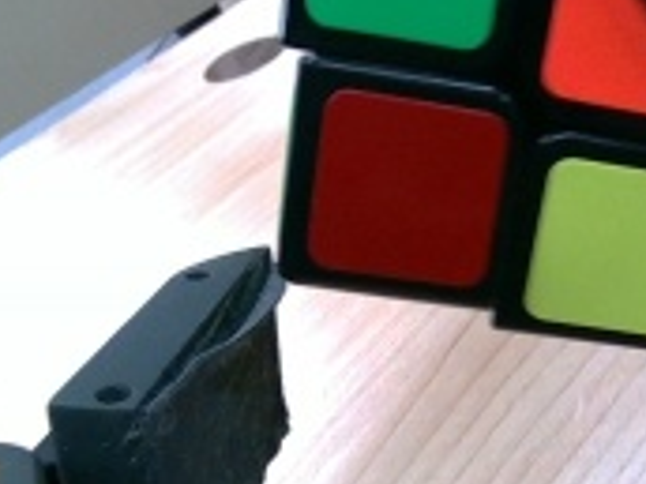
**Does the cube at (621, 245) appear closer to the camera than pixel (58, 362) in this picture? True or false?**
True.

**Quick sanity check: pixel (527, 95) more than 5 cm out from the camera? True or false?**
True.

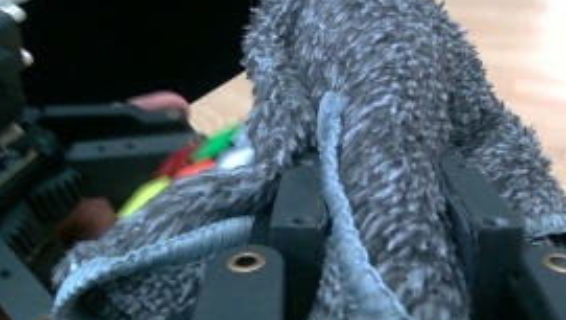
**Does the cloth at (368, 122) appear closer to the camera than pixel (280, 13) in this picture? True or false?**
True.

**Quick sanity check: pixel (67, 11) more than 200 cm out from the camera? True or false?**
False.

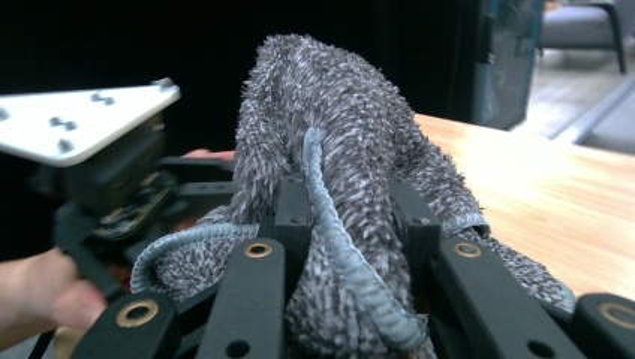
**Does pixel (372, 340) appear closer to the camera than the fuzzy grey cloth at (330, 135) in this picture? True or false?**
True.

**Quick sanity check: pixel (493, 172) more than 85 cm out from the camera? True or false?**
False.

